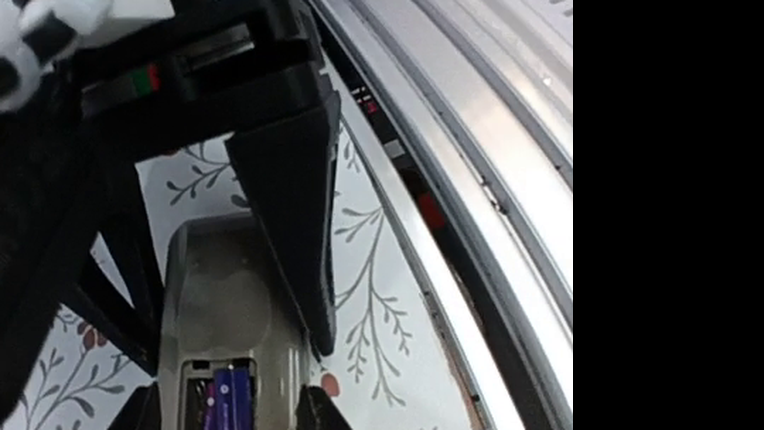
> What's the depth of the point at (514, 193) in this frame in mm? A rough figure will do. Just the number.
165
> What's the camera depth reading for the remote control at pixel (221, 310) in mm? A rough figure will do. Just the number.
145
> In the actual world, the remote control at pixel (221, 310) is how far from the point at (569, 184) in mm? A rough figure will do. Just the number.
132
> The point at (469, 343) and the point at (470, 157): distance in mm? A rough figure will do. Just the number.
71
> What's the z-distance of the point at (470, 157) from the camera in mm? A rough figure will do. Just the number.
179
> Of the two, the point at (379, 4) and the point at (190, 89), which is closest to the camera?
point at (190, 89)
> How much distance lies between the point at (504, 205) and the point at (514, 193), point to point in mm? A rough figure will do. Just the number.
6
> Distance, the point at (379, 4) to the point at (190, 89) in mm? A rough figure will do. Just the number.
171
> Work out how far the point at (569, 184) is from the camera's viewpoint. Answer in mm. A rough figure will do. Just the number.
161
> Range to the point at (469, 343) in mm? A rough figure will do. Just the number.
152
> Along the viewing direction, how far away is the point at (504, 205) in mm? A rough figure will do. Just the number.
167
